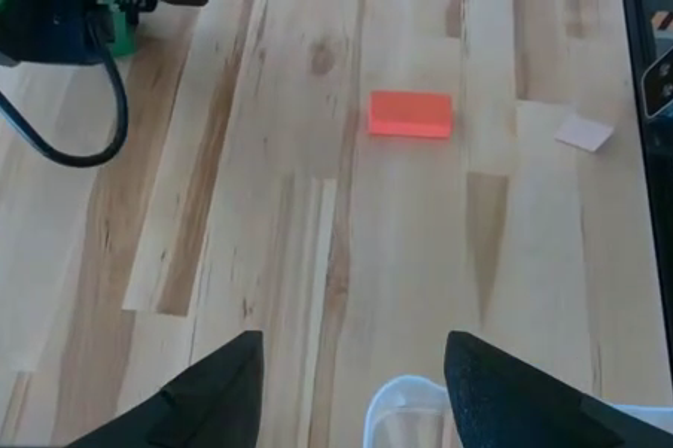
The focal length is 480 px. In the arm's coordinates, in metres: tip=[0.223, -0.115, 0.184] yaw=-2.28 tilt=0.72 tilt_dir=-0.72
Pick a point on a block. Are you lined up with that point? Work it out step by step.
Block: at (407, 113)
Going straight down, the gripper lands at: (332, 420)
Gap right in the picture ≈ 0.057 m
Gap up in the picture ≈ 0.215 m
Picture right, in the arm's axes = (cos(yaw), sin(yaw)) = (cos(-2.28), sin(-2.28)) = (-0.651, -0.759)
Picture up, in the arm's axes = (-sin(yaw), cos(yaw)) = (0.759, -0.651)
Move = gap right × picture right + gap up × picture up = 0.057 × (-0.651, -0.759) + 0.215 × (0.759, -0.651) = (0.126, -0.183) m
Target = tip + move = (0.223, -0.115) + (0.126, -0.183) = (0.349, -0.298) m
Length of the move = √(0.126² + (-0.183)²) = 0.222 m
Lined up (within 0.02 m)? 0.222 ≥ 0.02, so no
